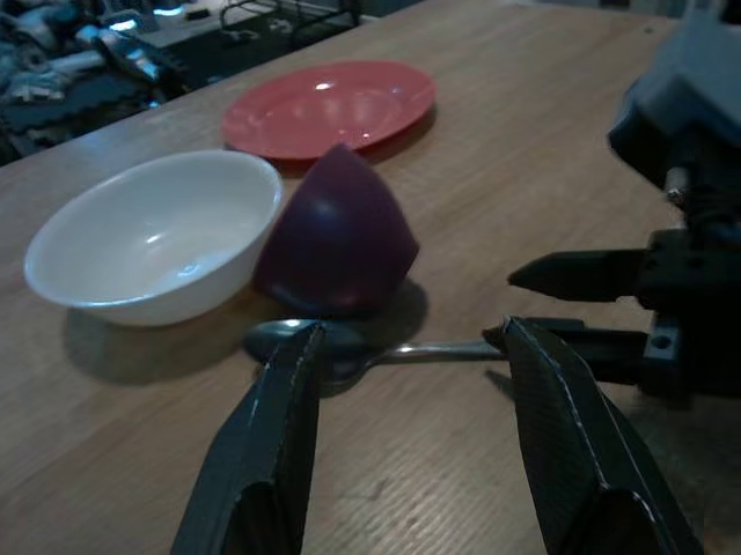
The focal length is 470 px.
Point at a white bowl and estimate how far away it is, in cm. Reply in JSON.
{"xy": [155, 245], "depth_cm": 32.3}
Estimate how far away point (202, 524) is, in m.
0.061
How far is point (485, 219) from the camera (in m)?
0.317
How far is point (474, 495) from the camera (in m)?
0.193
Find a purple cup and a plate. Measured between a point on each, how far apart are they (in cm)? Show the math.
Purple cup: at (340, 249), depth ≈ 22.9 cm
Plate: at (302, 112), depth ≈ 47.9 cm
Offset across the image ≈ 16.3 cm
Depth offset = 47.9 - 22.9 = 25.0 cm
Total distance = sqrt(offset across the image^2 + depth offset^2) = sqrt(16.3^2 + 25.0^2) = 29.8 cm
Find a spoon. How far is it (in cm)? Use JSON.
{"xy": [349, 353], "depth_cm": 23.8}
